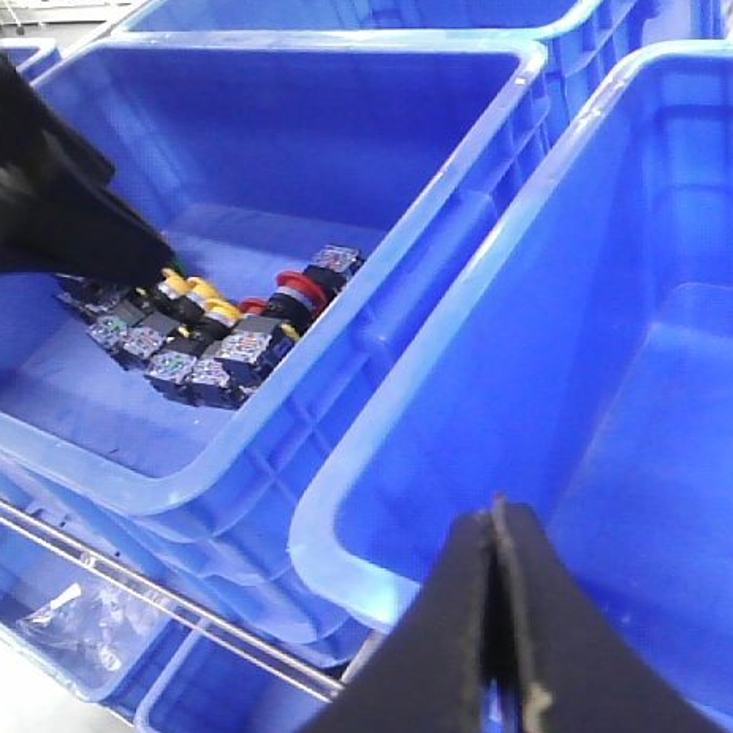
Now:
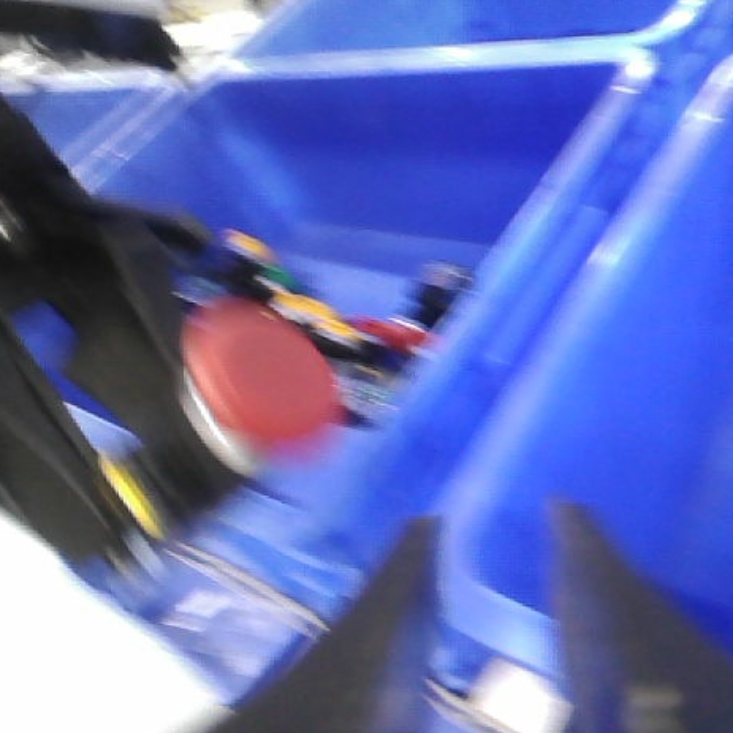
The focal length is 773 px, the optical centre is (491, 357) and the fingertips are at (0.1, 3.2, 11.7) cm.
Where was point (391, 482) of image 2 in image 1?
[262, 455]
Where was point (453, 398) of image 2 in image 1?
[334, 375]
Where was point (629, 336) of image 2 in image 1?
[514, 322]
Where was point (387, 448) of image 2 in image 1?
[258, 424]
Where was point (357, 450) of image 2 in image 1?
[226, 424]
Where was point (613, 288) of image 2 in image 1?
[499, 274]
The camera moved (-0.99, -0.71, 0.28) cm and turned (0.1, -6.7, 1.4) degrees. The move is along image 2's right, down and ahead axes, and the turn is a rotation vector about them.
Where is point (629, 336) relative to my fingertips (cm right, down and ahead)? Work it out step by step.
Same point in image 1: (514, 322)
Lens distortion: small
Without the rotation = (514, 322) rotated by (-0.1, 6.7, -1.4) degrees = (604, 321)
Parallax in x = 604 - 629 = -25 px
Pixels from centre = 604 - 491 = 113 px
Depth = (focal length · move right - pixels from centre · move ahead) / parallax = (773 · (-0.99) - 113 · 0.28) / (-25) = (-765.27 - 31.64) / (-25) = -796.91 / (-25) = 31.9 cm
Right of the camera = (x - centre x) · depth / focal length = (629 - 491) · 31.9 / 773 = 5.7 cm
Down from the camera = (y - centre y) · depth / focal length = (336 - 357) · 31.9 / 773 = -0.9 cm
From the fingertips = (right, down, depth) - fingertips = (5.7, -0.9, 31.9) - (0.1, 3.2, 11.7) = (5.6, -4.1, 20.2) cm
Between the fingers? no
